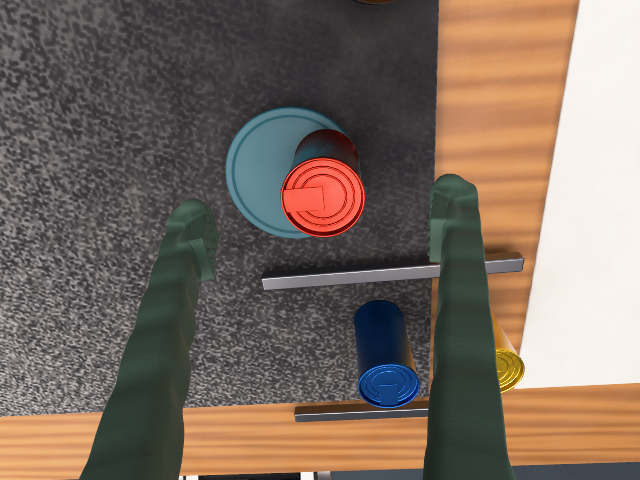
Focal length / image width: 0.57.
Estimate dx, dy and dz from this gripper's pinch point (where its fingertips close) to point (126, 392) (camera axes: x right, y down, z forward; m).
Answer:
(-0.040, 0.045, -0.096)

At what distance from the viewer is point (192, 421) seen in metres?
0.449

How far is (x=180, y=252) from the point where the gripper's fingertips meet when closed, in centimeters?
6.6

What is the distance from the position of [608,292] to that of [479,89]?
226 millimetres

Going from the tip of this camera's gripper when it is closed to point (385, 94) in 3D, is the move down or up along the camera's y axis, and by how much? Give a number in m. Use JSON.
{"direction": "up", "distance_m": 0.090}

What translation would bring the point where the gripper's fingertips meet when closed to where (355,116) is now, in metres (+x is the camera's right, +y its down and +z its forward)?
(0.026, -0.077, 0.100)

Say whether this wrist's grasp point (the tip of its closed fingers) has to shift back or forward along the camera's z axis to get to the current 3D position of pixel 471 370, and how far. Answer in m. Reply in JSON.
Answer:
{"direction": "back", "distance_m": 0.100}

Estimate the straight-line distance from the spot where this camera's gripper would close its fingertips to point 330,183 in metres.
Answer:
0.040

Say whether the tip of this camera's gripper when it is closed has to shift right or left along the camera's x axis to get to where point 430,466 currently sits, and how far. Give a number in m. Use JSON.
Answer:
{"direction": "right", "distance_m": 0.017}

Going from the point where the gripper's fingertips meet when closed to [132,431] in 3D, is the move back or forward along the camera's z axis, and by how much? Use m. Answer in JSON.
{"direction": "back", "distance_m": 0.105}

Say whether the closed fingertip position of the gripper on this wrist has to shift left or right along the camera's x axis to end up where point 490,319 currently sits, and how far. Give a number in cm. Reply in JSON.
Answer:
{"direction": "right", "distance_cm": 3.8}

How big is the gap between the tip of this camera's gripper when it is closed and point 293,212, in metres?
0.047

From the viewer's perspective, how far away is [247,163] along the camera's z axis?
11.23 inches

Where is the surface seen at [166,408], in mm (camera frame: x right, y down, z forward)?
(-31, 33, 74)

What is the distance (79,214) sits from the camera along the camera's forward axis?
1.045 feet

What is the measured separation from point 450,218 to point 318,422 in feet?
1.265

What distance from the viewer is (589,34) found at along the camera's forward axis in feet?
0.815

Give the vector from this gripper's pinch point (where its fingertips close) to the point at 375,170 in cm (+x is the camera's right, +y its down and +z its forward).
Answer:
(4.3, -4.1, 11.8)

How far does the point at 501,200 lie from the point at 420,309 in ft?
0.394

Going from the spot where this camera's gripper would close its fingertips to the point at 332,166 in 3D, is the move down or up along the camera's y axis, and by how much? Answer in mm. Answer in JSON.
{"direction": "up", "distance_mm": 27}
